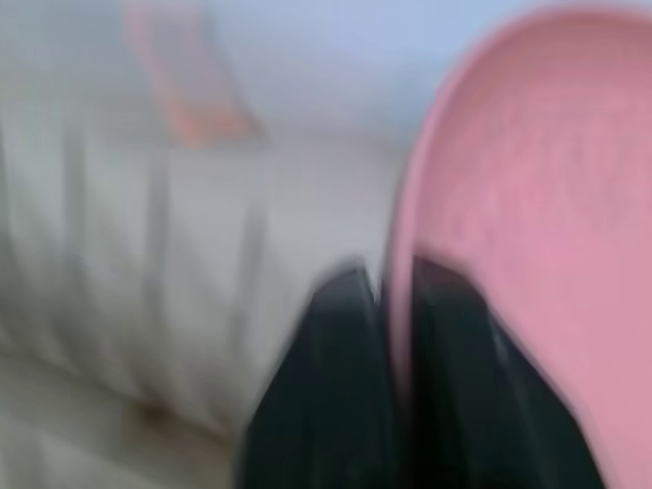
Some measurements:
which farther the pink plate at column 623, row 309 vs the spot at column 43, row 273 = the spot at column 43, row 273
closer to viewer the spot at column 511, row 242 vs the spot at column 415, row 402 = the spot at column 415, row 402
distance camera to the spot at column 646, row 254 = 159mm
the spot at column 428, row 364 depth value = 72mm
